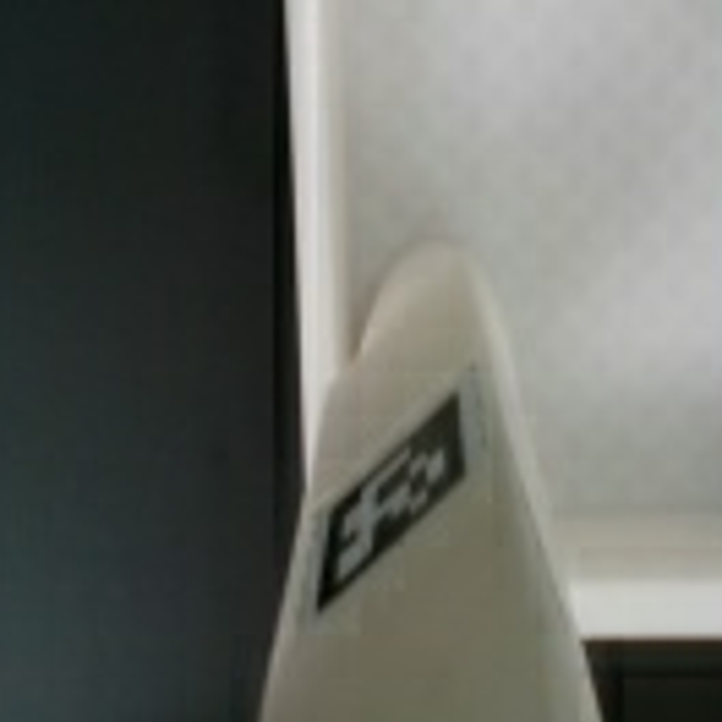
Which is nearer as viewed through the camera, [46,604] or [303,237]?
[303,237]

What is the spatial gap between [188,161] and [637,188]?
3.84 inches

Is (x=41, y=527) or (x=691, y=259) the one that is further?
(x=41, y=527)

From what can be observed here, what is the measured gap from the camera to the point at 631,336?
188mm

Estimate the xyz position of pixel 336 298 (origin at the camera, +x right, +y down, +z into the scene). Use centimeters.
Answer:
(-0.5, -0.8, 19.2)

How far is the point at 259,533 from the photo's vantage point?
0.670 feet

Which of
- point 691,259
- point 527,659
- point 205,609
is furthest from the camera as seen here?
point 205,609

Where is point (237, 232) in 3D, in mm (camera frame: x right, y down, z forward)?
(-27, -16, 196)

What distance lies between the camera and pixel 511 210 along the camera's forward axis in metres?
0.187

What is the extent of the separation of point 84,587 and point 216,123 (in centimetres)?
7.0

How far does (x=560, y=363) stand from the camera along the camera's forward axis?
19.0cm

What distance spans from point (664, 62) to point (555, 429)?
50 millimetres

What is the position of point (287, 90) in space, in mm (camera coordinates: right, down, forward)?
(-16, -33, 191)

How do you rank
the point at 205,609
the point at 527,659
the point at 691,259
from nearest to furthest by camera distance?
the point at 527,659 < the point at 691,259 < the point at 205,609

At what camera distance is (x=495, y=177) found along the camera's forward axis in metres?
0.187

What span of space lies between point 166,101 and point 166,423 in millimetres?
41

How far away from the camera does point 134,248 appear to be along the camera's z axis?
198 mm

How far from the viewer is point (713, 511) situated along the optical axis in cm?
19.1

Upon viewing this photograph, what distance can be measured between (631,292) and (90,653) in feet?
0.443

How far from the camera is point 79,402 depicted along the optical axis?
204 millimetres

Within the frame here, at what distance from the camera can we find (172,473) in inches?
8.05

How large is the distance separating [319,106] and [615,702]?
0.104m

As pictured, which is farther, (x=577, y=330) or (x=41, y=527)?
(x=41, y=527)
